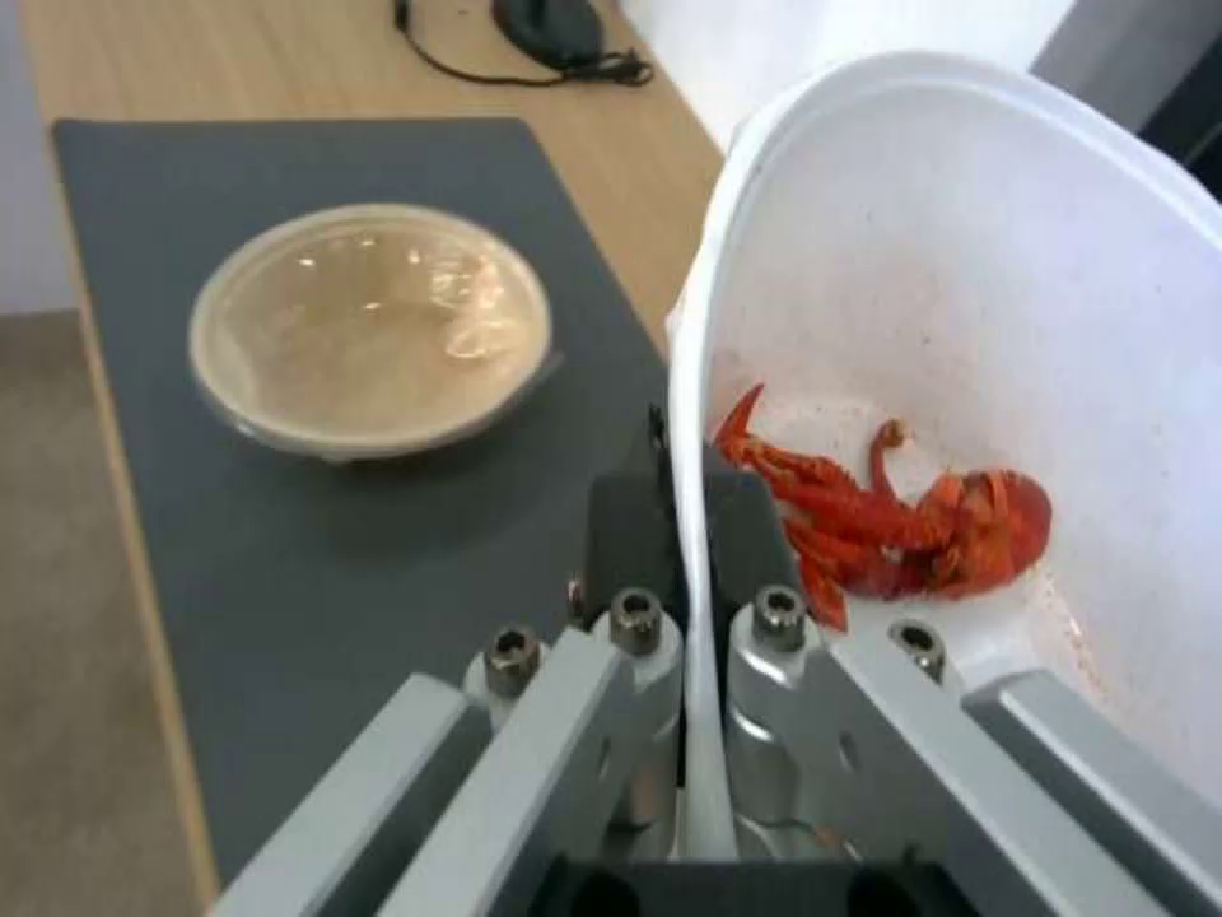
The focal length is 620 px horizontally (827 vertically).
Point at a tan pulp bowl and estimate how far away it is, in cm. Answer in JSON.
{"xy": [371, 329], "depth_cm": 42.6}
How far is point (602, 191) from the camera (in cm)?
66.0
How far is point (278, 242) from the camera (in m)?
0.385
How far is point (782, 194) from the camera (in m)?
0.168
